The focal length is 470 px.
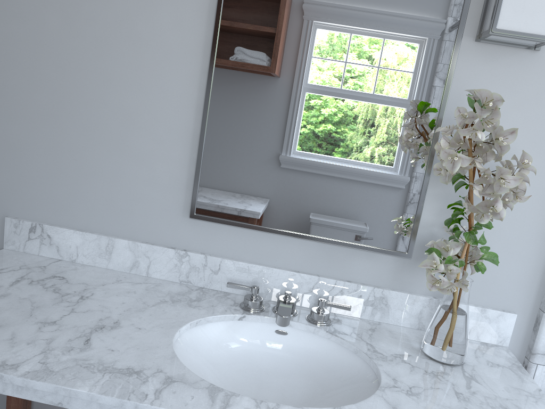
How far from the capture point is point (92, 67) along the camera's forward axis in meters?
1.45

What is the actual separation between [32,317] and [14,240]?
500 mm

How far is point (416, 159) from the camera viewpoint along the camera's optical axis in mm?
1374

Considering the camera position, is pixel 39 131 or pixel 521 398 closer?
pixel 521 398

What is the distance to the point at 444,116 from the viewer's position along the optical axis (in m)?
1.37

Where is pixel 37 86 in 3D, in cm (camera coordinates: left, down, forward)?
(74, -37, 148)

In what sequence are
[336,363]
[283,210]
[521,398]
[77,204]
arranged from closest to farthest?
[521,398] < [336,363] < [283,210] < [77,204]

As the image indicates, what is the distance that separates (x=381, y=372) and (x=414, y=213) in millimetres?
476

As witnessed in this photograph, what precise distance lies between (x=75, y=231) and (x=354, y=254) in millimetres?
904

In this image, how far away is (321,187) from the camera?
4.66 ft

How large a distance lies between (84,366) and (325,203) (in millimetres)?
783

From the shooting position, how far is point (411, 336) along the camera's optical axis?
55.9 inches

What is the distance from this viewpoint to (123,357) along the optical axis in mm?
1064

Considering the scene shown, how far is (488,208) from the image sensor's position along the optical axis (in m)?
1.16

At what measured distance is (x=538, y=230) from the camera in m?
1.40

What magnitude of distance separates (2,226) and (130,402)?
0.97 m

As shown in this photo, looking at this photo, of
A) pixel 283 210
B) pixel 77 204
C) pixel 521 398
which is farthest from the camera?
pixel 77 204

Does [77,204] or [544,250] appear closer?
[544,250]

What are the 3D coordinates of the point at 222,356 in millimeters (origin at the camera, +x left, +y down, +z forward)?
(141, 429, 1333)

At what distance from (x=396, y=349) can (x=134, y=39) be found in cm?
119

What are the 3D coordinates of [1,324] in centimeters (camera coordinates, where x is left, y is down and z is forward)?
(64, 28, 112)

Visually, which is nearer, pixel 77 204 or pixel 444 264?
pixel 444 264

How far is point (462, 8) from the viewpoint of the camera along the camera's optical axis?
129 cm
